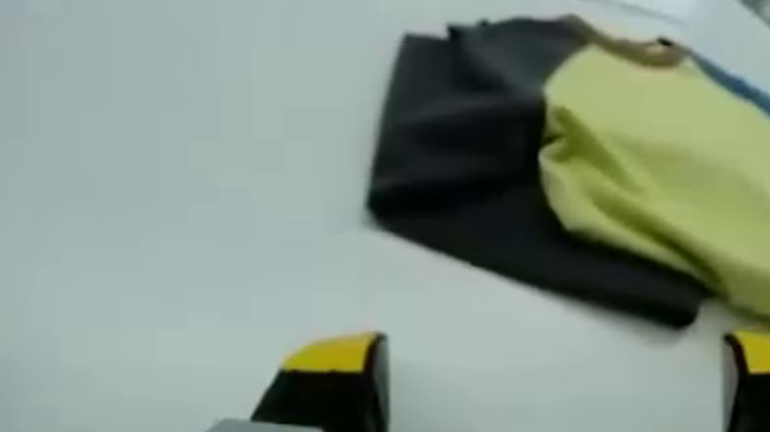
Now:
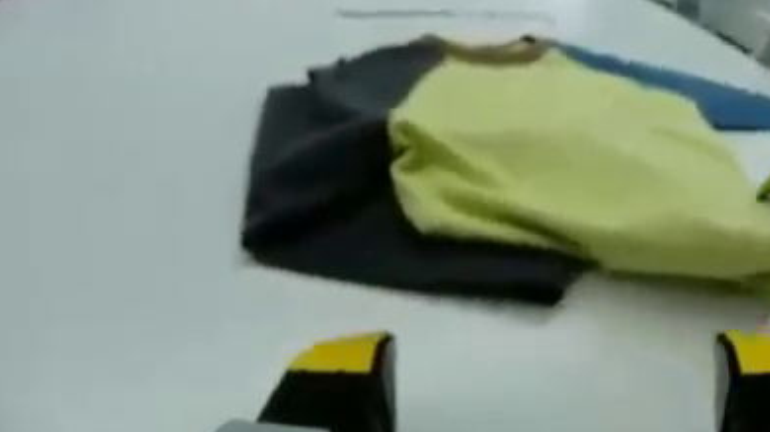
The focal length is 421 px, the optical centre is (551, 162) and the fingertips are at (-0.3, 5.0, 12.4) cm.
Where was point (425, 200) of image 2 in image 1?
[572, 195]
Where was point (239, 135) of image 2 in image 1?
[367, 80]
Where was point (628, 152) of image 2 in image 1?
[767, 191]
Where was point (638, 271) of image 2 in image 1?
[759, 310]
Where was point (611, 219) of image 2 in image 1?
[745, 254]
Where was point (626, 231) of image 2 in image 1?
[757, 269]
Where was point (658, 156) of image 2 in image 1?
out of view
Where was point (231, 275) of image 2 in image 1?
[353, 236]
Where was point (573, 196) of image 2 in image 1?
[714, 222]
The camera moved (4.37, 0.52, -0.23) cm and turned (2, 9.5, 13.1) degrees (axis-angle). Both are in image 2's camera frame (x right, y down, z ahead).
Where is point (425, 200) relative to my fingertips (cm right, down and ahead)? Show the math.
Match in image 1: (572, 195)
Lens distortion: small
Corrected for the turn = (572, 195) rotated by (-2, -9.5, -13.1) degrees = (511, 212)
Parallax in x = 511 − 425 = 86 px
Pixels from centre = 511 − 551 = -40 px
Depth = (focal length × move right − pixels from centre × move ahead) ÷ parallax = (421 × 4.37 − (-40) × (-0.23)) ÷ 86 = (1839.77 − 9.2) ÷ 86 = 1830.57 ÷ 86 = 21.3 cm
Right of the camera ≈ -6.6 cm
Down from the camera ≈ 2.0 cm
Offset = (right, down, depth) − fingertips = (-6.6, 2.0, 21.3) − (-0.3, 5.0, 12.4) = (-6.3, -3.0, 8.9) cm
Between the fingers? no
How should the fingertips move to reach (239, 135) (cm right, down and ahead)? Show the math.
Match in image 1: (367, 80)
Lens distortion: too large to triangulate
Depth by eye ≈ 20.9 cm
Right of the camera ≈ -19.5 cm
Down from the camera ≈ -1.7 cm
Offset = (right, down, depth) − fingertips = (-19.5, -1.7, 20.9) − (-0.3, 5.0, 12.4) = (-19.2, -6.7, 8.5) cm
Between the fingers? no
